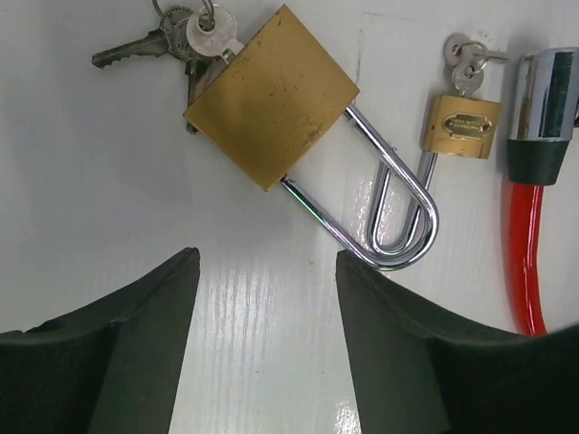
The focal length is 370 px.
Gripper needs to go left or right to reach the smaller padlock seen at (462, 122)?
=> Right
left/right distance from the fingertips to the large brass padlock seen at (279, 95)
=> 6 mm right
How far does the hand need to go straight ahead to be even with the large brass padlock seen at (279, 95)?
=> 40 mm
Robot, how far forward along the gripper's pointing direction is the smaller padlock seen at (462, 122) from your fingertips?
=> 52 mm
